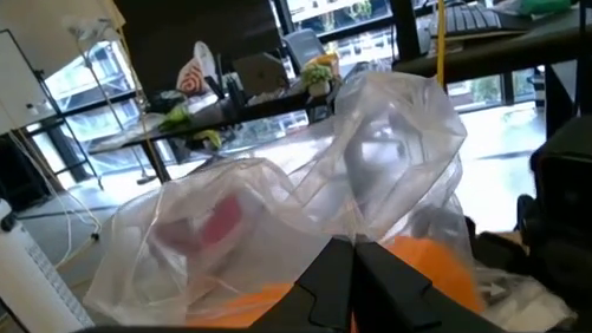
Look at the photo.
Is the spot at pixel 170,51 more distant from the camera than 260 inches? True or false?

False

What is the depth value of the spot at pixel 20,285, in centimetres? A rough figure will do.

112 centimetres

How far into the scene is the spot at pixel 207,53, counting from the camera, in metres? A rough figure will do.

3.05 metres

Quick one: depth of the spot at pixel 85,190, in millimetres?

3985 millimetres

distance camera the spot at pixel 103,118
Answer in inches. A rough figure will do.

146 inches

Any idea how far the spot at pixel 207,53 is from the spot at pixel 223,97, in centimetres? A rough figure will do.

91 centimetres

